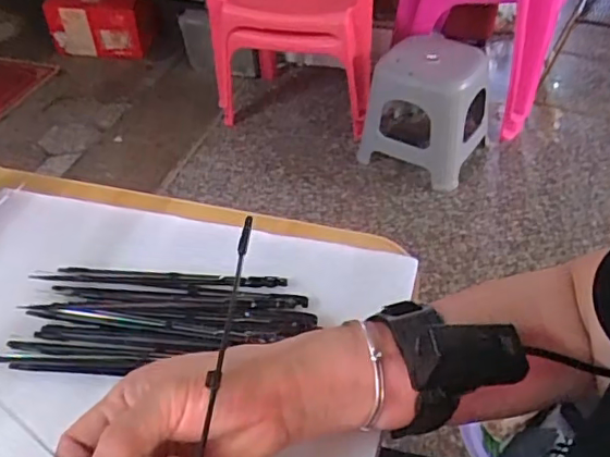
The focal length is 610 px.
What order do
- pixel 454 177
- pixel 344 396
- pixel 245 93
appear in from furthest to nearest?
pixel 245 93 → pixel 454 177 → pixel 344 396

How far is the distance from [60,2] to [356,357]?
92.82 inches

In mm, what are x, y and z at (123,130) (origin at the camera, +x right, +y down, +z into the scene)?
(-582, -317, 1985)

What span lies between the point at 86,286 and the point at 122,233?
0.064 m

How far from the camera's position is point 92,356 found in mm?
406

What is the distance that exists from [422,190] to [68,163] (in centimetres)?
106.9

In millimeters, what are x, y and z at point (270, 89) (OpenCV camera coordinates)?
(-121, -493, 2165)

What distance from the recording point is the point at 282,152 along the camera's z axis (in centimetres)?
183.6

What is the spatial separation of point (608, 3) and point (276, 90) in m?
1.099

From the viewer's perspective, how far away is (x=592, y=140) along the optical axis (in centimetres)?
182.5

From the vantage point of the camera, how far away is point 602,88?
2005 millimetres

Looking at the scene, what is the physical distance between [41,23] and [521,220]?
6.641 feet

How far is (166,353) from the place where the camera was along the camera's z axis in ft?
1.330

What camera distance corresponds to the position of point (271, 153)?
182.9 cm

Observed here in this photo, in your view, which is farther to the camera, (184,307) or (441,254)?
(441,254)

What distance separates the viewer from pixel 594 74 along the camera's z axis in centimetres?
203.8

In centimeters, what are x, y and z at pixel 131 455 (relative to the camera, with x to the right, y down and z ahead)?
(-8.0, 10.4, 28.3)

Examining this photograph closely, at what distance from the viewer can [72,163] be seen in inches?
74.33

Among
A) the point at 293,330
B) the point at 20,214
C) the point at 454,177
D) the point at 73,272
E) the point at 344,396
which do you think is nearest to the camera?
the point at 344,396

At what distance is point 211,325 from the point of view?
413 millimetres

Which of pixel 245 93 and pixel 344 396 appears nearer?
pixel 344 396

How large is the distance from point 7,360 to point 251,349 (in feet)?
0.626

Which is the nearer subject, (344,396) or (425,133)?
(344,396)
